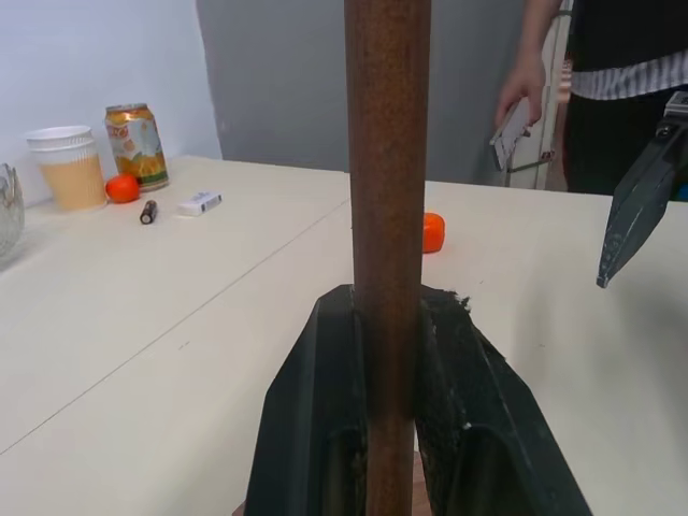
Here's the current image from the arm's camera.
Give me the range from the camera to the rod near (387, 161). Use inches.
2.7 inches.

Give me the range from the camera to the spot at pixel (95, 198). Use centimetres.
Maybe 57.8 centimetres.

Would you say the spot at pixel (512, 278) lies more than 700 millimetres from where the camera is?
No.

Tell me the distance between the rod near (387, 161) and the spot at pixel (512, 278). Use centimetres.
Straight line: 31.2 centimetres.

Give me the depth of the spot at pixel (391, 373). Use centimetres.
Estimated at 8.0 centimetres.

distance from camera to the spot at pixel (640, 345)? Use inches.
It's roughly 10.6 inches from the lens.

